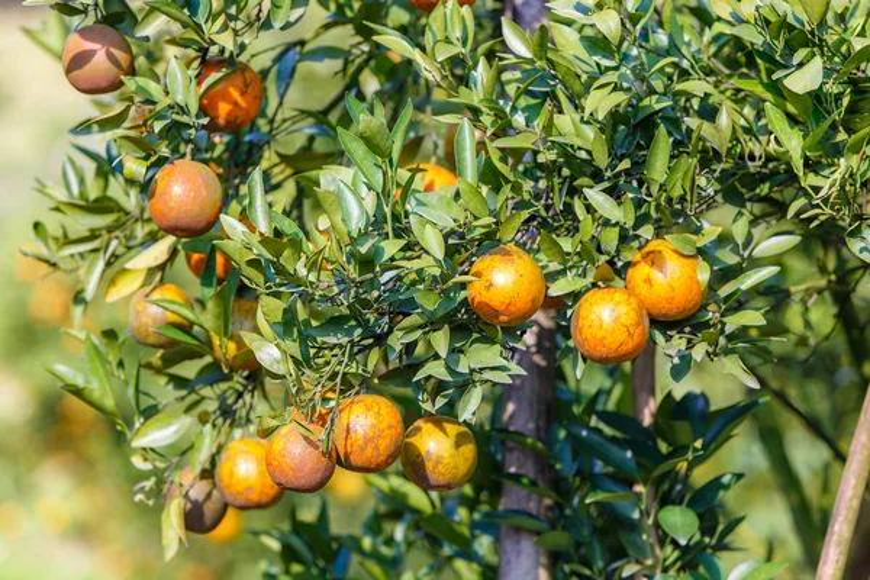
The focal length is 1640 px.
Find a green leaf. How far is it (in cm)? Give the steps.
Location: (258, 203)
Edges: (257, 166), (264, 234)
Apparent span = √((264 - 257)² + (234 - 166)²) = 68 px
Actual span ≈ 5.4 cm
Depth = focal length × actual span / apparent span = 1640 × 5.4 / 68 = 130.2 cm
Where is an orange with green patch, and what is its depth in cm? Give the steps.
Location: (666, 282)
Edges: (641, 248), (690, 315)
Apparent span = √((690 - 641)² + (315 - 248)²) = 83 px
Actual span ≈ 6.6 cm
Depth = focal length × actual span / apparent span = 1640 × 6.6 / 83 = 130.4 cm
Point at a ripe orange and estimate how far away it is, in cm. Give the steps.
Location: (506, 286)
Edges: (500, 325), (511, 245)
Apparent span = √((511 - 500)² + (325 - 245)²) = 81 px
Actual span ≈ 6.1 cm
Depth = focal length × actual span / apparent span = 1640 × 6.1 / 81 = 123.5 cm
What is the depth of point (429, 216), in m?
1.282
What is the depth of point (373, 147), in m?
1.280
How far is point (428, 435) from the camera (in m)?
1.337
